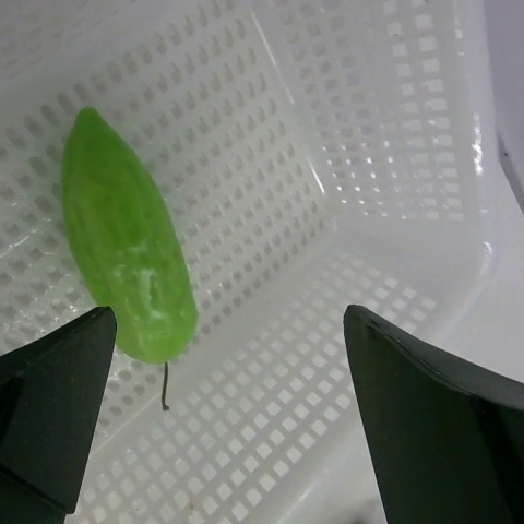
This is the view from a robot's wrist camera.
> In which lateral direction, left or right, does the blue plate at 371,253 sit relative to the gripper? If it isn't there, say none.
none
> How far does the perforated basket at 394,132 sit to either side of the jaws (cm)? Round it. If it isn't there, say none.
10cm right.
